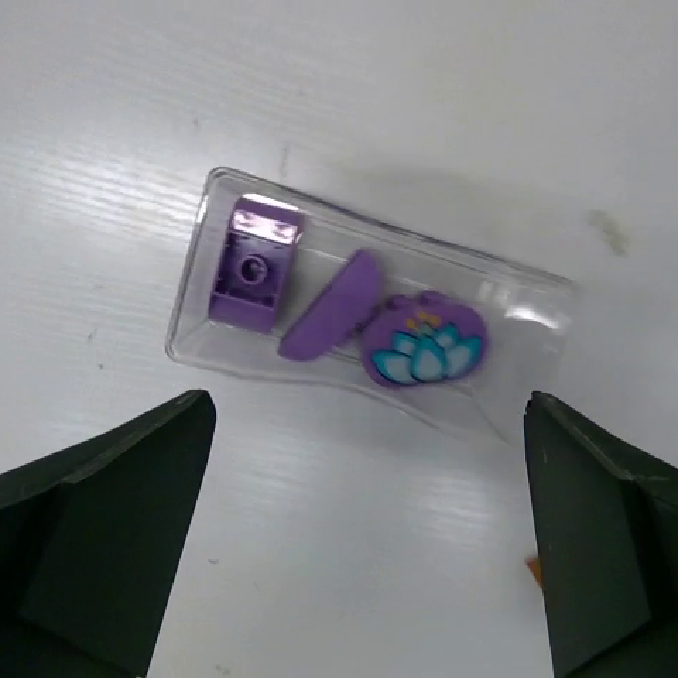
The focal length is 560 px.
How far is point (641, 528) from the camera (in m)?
0.072
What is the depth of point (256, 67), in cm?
26.4
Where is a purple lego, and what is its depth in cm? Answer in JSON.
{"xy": [266, 226], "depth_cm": 26.1}
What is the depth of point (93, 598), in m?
0.094
